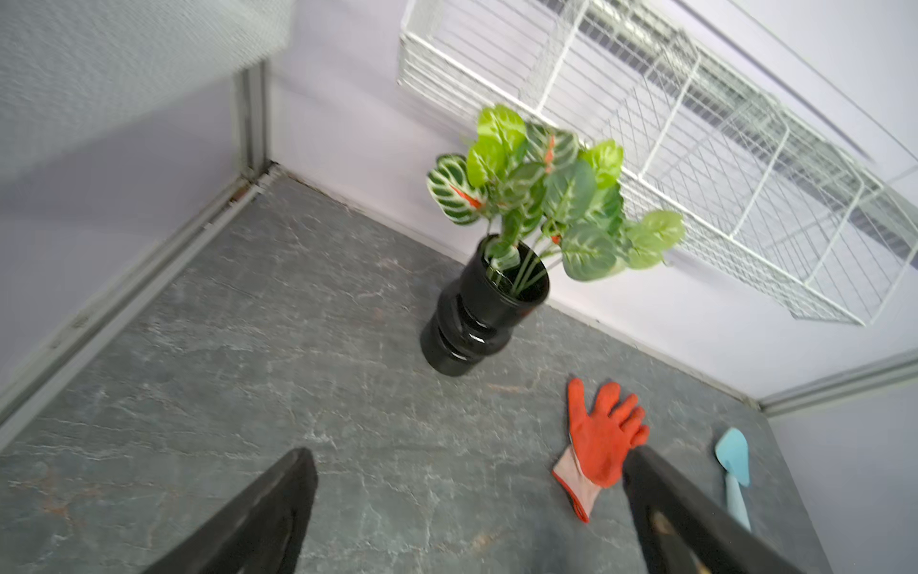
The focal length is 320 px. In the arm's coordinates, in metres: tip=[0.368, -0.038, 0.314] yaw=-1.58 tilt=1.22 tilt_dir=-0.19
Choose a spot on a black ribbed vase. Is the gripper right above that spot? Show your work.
Black ribbed vase: pixel (466, 331)
Where the gripper would land: (323, 542)
Gap right in the image ~ 0.099 m
Gap up in the image ~ 0.182 m
Image right, in the arm's axes = (cos(yaw), sin(yaw)) = (cos(-1.58), sin(-1.58)) = (-0.009, -1.000)
Image up, in the arm's axes = (-sin(yaw), cos(yaw)) = (1.000, -0.009)
Move = gap right * image right + gap up * image up = 0.099 * (-0.009, -1.000) + 0.182 * (1.000, -0.009) = (0.181, -0.101) m
Goal = tip + move = (0.368, -0.038) + (0.181, -0.101) = (0.549, -0.139) m
Length of the move = sqrt(0.181**2 + (-0.101)**2) = 0.207 m
Lined up (within 0.02 m)? 0.207 >= 0.02, so no
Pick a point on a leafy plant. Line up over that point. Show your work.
Leafy plant: pixel (530, 178)
Where the gripper would land: (323, 542)
Gap right in the image ~ 0.068 m
Gap up in the image ~ 0.208 m
Image right, in the arm's axes = (cos(yaw), sin(yaw)) = (cos(-1.58), sin(-1.58)) = (-0.009, -1.000)
Image up, in the arm's axes = (-sin(yaw), cos(yaw)) = (1.000, -0.009)
Move = gap right * image right + gap up * image up = 0.068 * (-0.009, -1.000) + 0.208 * (1.000, -0.009) = (0.207, -0.070) m
Goal = tip + move = (0.368, -0.038) + (0.207, -0.070) = (0.575, -0.108) m
Length of the move = sqrt(0.207**2 + (-0.070)**2) = 0.219 m
Lined up to begin with (within 0.02 m)? 0.219 >= 0.02, so no
